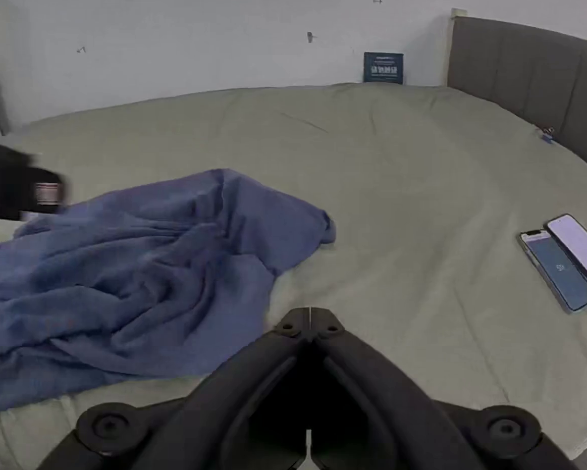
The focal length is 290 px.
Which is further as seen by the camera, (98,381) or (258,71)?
(258,71)

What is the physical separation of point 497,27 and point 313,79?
0.720 metres

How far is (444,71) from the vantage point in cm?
97.0

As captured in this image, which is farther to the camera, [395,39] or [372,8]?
[395,39]

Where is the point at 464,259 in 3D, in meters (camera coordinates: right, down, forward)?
(0.207, 0.037, 0.312)

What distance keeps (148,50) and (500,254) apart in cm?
125.2

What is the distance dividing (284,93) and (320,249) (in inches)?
26.76

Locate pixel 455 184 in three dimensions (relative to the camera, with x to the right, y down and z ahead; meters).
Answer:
(0.266, -0.076, 0.419)

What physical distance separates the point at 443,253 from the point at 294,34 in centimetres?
97.5

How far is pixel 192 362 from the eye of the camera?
0.782 ft

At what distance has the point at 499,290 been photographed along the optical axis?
0.273m

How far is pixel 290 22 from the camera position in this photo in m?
0.858

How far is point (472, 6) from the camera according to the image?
0.789 m

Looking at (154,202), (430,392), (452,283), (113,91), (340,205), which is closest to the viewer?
(430,392)

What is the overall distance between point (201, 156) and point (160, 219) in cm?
22.8

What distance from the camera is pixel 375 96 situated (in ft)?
2.534

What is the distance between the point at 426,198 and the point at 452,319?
0.669 ft

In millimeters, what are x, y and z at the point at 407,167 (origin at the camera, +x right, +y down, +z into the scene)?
(198, -113, 461)

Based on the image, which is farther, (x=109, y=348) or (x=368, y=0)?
(x=368, y=0)

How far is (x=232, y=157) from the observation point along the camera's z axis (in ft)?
1.674

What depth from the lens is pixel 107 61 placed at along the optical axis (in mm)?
871

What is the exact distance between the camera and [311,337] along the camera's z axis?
0.093 metres

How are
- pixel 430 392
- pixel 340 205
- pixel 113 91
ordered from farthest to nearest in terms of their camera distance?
pixel 113 91 > pixel 340 205 > pixel 430 392
